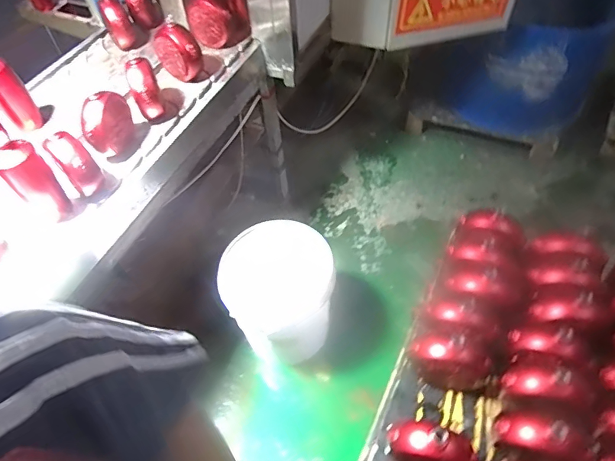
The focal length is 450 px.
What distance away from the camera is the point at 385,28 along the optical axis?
1371mm

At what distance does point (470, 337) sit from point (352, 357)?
639 mm

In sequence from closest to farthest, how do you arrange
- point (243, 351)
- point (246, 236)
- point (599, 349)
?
point (599, 349) → point (246, 236) → point (243, 351)

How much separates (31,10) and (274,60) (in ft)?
2.965

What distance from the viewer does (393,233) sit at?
1720 millimetres

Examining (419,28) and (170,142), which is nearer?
(170,142)

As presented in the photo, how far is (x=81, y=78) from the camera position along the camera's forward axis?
1.236 m

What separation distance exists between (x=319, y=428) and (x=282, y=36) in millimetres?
1122

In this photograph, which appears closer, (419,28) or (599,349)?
(599,349)

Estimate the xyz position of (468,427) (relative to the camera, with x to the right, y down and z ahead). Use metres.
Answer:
(0.301, 0.369, 0.855)

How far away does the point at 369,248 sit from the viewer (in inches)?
66.08

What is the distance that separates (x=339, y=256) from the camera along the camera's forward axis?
166.0cm

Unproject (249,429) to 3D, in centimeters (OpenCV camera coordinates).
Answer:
(-17.0, 58.3, 130.1)

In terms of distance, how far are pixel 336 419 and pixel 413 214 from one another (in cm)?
84.5

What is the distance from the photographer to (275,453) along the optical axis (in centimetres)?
124.7

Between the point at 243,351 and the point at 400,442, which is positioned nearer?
the point at 400,442

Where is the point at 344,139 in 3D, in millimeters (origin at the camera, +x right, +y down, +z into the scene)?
(161, -401, 1984)

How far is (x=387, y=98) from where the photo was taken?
7.982 ft

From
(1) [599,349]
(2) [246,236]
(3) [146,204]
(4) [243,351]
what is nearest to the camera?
(1) [599,349]

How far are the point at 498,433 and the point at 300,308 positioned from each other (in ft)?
2.131

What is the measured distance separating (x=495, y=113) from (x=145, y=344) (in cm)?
178.6

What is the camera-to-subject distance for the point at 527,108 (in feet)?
5.611

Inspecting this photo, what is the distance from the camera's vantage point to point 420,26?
53.97 inches
